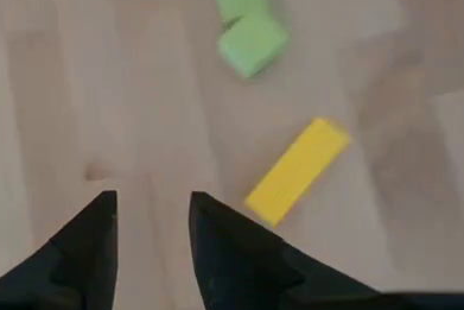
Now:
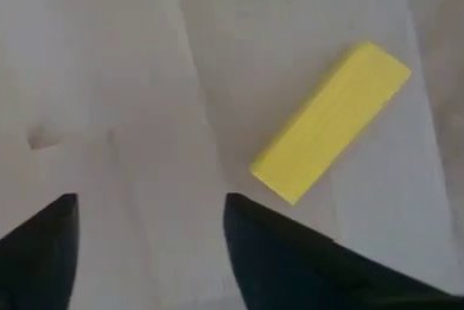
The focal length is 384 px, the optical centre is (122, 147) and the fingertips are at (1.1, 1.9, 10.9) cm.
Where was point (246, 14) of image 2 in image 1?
[242, 98]
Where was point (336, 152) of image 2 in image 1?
[302, 189]
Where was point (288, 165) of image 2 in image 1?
[270, 196]
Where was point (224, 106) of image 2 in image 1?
[226, 156]
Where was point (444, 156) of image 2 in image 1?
[378, 196]
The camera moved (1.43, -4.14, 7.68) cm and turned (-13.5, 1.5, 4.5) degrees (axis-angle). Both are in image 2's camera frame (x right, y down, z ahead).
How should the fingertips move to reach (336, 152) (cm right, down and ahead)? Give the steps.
Same point in image 1: (302, 189)
Lens distortion: small
Without the rotation = (302, 189) rotated by (13.5, -1.5, -4.5) degrees = (290, 84)
Parallax in y = 84 − 152 = -68 px
Pixels from centre = 84 − 147 = -63 px
Depth = (focal length × move down − pixels from centre × move ahead) / parallax = (384 × (-4.14) − (-63) × 7.68) / (-68) = (-1589.76 − (-483.84)) / (-68) = -1105.92 / (-68) = 16.3 cm
Right of the camera = (x − centre x) × depth / focal length = (336 − 122) × 16.3 / 384 = 9.1 cm
Down from the camera = (y − centre y) × depth / focal length = (152 − 147) × 16.3 / 384 = 0.2 cm
Offset = (right, down, depth) − fingertips = (9.1, 0.2, 16.3) − (1.1, 1.9, 10.9) = (8.0, -1.7, 5.4) cm
Is that point where the fingertips would close? no
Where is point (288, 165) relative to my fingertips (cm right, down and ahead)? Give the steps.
Same point in image 1: (270, 196)
Lens distortion: small
Without the rotation = (270, 196) rotated by (13.5, -1.5, -4.5) degrees = (259, 94)
Parallax in y = 94 − 165 = -71 px
Pixels from centre = 94 − 147 = -53 px
Depth = (focal length × move down − pixels from centre × move ahead) / parallax = (384 × (-4.14) − (-53) × 7.68) / (-71) = (-1589.76 − (-407.04)) / (-71) = -1182.72 / (-71) = 16.7 cm
Right of the camera = (x − centre x) × depth / focal length = (288 − 122) × 16.7 / 384 = 7.2 cm
Down from the camera = (y − centre y) × depth / focal length = (165 − 147) × 16.7 / 384 = 0.8 cm
Offset = (right, down, depth) − fingertips = (7.2, 0.8, 16.7) − (1.1, 1.9, 10.9) = (6.1, -1.1, 5.8) cm
Is that point where the fingertips would close? no
